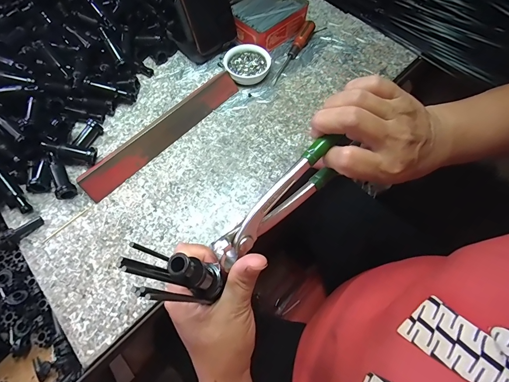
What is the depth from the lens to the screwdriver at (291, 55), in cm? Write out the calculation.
Opposite edges: (313, 21), (273, 84)
Real size across the view ~ 12.4 cm
Apparent size = sqrt((313 - 273)**2 + (84 - 21)**2) = 75 px
Focal length ~ 290 px
Depth = focal length * real size / apparent size = 290 * 12.4 / 75 = 47.9 cm
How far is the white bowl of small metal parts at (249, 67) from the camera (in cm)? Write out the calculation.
Opposite edges: (222, 63), (271, 63)
Real size across the view ~ 7.9 cm
Apparent size = 271 - 222 = 49 px
Depth = focal length * real size / apparent size = 290 * 7.9 / 49 = 46.8 cm
